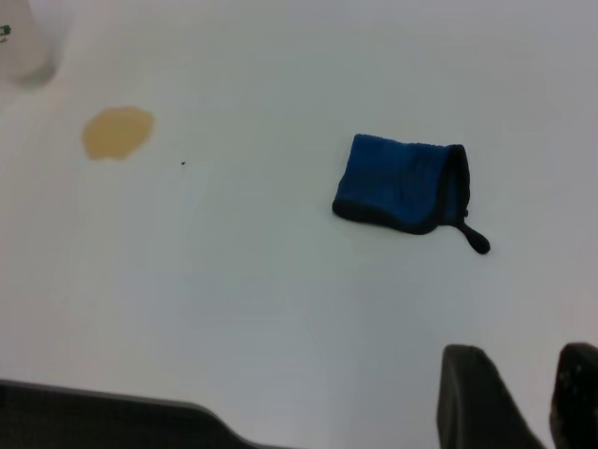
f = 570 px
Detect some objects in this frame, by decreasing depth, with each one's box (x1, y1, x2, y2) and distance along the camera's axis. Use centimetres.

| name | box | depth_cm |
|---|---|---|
| white cup | [0, 0, 53, 79] | 61.5 |
| blue fabric pouch | [333, 135, 491, 254] | 57.2 |

